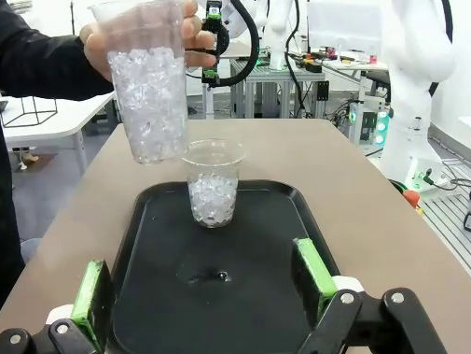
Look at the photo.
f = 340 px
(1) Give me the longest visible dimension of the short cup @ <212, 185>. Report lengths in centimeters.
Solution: 12.6
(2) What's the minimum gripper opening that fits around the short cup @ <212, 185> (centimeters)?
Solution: 6.6
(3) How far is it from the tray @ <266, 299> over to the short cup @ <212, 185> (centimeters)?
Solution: 15.9
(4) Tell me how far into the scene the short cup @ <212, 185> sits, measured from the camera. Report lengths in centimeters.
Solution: 43.3
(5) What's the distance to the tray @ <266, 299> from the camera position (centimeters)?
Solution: 34.6
